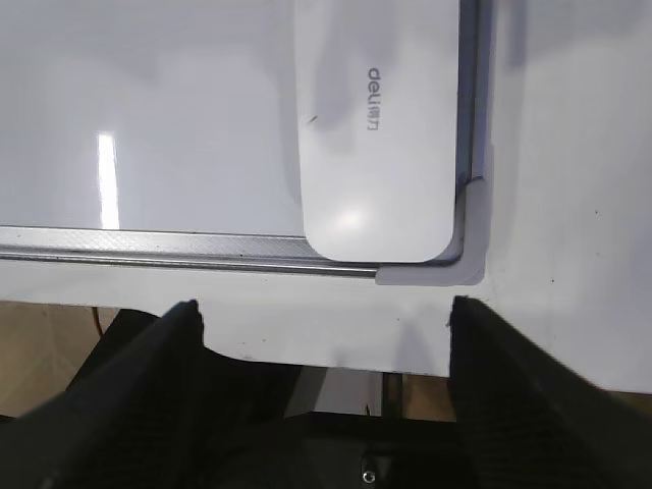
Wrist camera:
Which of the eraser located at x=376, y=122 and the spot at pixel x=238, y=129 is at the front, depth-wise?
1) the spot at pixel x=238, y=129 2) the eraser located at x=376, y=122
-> 2) the eraser located at x=376, y=122
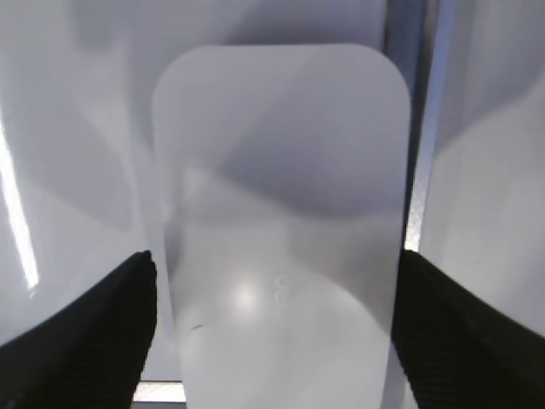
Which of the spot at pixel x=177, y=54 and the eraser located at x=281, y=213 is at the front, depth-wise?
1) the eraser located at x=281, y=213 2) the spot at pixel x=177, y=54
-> 1) the eraser located at x=281, y=213
